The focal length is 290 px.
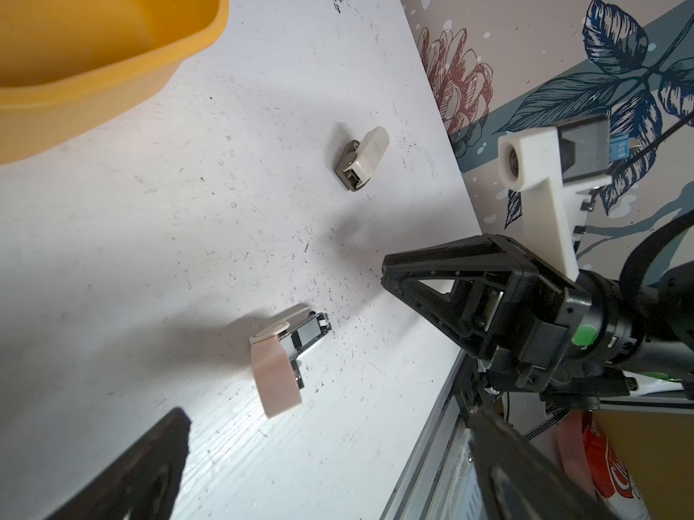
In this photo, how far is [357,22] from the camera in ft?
1.365

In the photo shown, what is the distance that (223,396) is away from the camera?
0.164 m

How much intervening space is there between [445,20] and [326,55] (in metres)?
0.436

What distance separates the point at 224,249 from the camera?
18.3cm

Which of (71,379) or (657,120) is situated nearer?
(71,379)

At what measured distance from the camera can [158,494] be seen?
7.8cm

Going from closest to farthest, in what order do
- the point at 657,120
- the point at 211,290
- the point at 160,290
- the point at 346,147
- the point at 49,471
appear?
the point at 49,471
the point at 160,290
the point at 211,290
the point at 346,147
the point at 657,120

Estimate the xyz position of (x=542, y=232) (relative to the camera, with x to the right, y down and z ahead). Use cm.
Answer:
(12.3, -1.6, 19.4)

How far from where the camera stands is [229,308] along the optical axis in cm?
17.8

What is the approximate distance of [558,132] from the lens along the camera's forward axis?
16.7 centimetres

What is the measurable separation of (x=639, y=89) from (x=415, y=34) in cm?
41.4

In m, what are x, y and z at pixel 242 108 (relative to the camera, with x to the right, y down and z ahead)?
(-0.082, -0.110, 0.220)

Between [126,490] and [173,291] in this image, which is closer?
[126,490]

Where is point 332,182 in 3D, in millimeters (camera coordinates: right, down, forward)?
(-15, -72, 288)

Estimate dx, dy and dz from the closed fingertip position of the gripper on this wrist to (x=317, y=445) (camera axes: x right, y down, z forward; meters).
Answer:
(-0.014, 0.072, 0.111)

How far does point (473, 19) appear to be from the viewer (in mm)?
583

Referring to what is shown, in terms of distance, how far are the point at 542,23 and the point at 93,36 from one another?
0.670m

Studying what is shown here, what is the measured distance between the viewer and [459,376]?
38.7cm

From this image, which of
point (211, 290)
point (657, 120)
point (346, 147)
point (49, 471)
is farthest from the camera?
point (657, 120)

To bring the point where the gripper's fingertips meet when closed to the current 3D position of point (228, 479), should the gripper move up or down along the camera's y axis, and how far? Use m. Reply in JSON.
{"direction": "down", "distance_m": 0.063}

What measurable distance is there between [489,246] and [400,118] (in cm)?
30.8

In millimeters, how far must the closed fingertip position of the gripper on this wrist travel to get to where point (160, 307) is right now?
109

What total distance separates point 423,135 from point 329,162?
292 mm

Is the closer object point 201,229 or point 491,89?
point 201,229

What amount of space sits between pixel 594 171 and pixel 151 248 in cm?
24.6

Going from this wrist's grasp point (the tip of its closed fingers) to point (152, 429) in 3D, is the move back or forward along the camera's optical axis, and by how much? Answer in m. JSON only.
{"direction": "back", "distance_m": 0.017}

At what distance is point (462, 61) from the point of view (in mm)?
617
